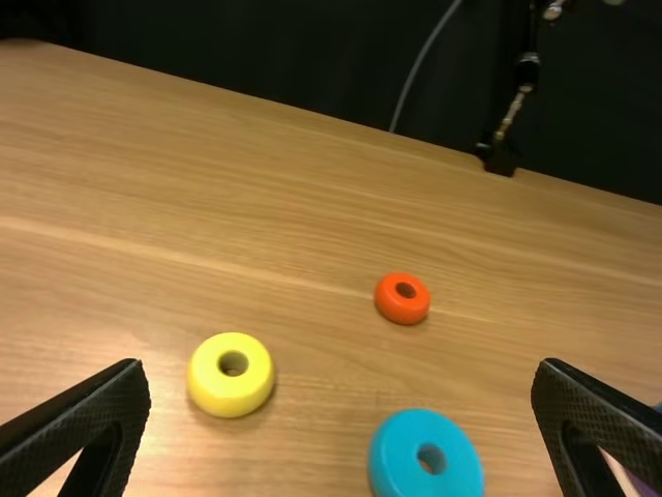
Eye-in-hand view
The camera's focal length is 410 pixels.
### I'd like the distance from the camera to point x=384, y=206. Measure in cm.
Approximately 43.5 cm.

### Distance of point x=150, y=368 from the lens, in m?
Approximately 0.230 m.

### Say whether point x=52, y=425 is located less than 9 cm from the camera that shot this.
Yes.

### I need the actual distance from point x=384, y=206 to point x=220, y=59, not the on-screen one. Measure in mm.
Approximately 391 mm.

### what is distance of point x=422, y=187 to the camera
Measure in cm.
Approximately 49.3 cm.

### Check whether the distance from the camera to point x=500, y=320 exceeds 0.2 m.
Yes.

